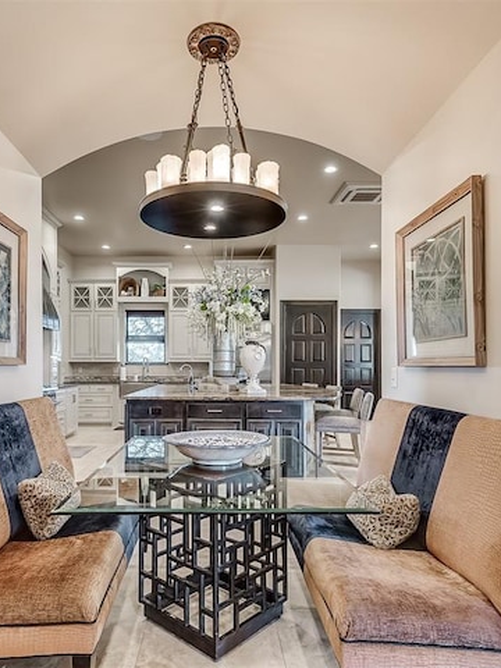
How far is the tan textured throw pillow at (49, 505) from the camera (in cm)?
206.4
